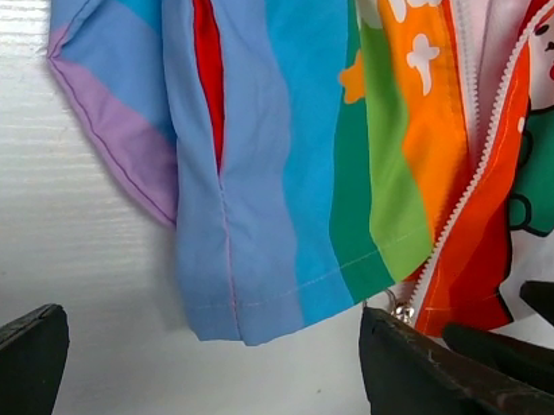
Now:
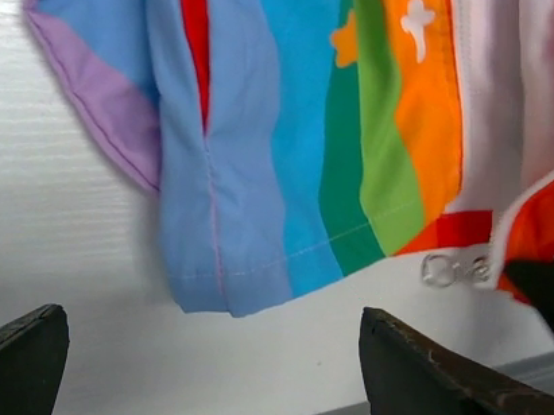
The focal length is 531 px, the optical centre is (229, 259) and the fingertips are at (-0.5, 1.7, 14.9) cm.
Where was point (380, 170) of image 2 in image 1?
[388, 199]
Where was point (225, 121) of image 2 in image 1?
[239, 160]
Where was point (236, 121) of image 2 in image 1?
[249, 160]
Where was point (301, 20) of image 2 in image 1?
[310, 62]
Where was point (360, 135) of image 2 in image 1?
[369, 167]
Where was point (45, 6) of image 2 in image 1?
[68, 54]
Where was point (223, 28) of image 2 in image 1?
[236, 74]
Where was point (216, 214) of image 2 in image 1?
[230, 248]
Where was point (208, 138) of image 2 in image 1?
[222, 176]
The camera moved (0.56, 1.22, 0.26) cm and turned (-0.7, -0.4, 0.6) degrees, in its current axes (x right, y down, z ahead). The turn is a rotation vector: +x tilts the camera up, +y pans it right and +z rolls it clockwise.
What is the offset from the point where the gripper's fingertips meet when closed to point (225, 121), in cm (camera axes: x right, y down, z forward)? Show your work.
In image 1: (239, 160)
Lens distortion: small
With the camera's turn undone = (239, 160) rotated by (0.7, 0.4, -0.6) degrees = (242, 153)
Parallax in y = 153 − 121 = 32 px
Pixels from centre = 153 − 259 = -106 px
Depth = (focal length × move down − pixels from centre × move ahead) / parallax = (531 × 1.22 − (-106) × 0.26) / 32 = (647.82 − (-27.56)) / 32 = 675.38 / 32 = 21.1 cm
Right of the camera = (x − centre x) × depth / focal length = (225 − 229) × 21.1 / 531 = -0.2 cm
Down from the camera = (y − centre y) × depth / focal length = (121 − 259) × 21.1 / 531 = -5.5 cm
Offset = (right, down, depth) − fingertips = (-0.2, -5.5, 21.1) − (-0.5, 1.7, 14.9) = (0.3, -7.2, 6.2) cm
Would the fingertips close on that exact spot? no
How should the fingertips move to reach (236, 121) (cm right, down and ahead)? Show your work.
In image 1: (249, 160)
Lens distortion: small
With the camera's turn undone = (249, 160) rotated by (0.7, 0.4, -0.6) degrees = (252, 153)
Parallax in y = 153 − 121 = 32 px
Pixels from centre = 153 − 259 = -106 px
Depth = (focal length × move down − pixels from centre × move ahead) / parallax = (531 × 1.22 − (-106) × 0.26) / 32 = (647.82 − (-27.56)) / 32 = 675.38 / 32 = 21.1 cm
Right of the camera = (x − centre x) × depth / focal length = (236 − 229) × 21.1 / 531 = 0.3 cm
Down from the camera = (y − centre y) × depth / focal length = (121 − 259) × 21.1 / 531 = -5.5 cm
Offset = (right, down, depth) − fingertips = (0.3, -5.5, 21.1) − (-0.5, 1.7, 14.9) = (0.8, -7.2, 6.2) cm
Would the fingertips close on that exact spot? no
